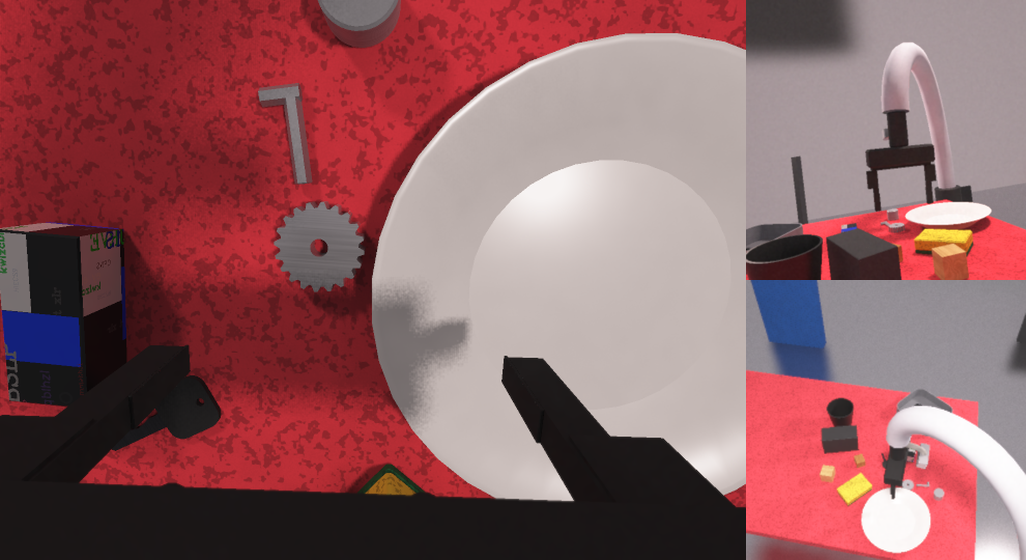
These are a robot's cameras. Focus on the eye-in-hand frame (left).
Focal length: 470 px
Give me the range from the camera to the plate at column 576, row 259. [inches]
The plate at column 576, row 259 sits about 7.7 inches away.
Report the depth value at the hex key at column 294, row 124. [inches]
The depth is 7.4 inches.
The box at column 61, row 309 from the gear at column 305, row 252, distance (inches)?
Straight line: 3.8 inches.
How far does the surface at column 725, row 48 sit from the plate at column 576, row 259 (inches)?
Just about 3.4 inches.
